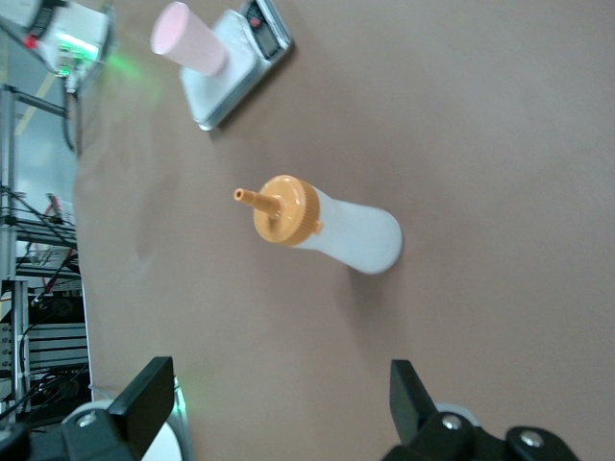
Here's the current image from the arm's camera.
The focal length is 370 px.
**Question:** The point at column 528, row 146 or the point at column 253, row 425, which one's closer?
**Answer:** point at column 528, row 146

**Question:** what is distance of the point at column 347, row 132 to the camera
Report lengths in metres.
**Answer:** 0.455

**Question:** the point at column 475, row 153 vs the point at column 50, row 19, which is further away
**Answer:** point at column 50, row 19

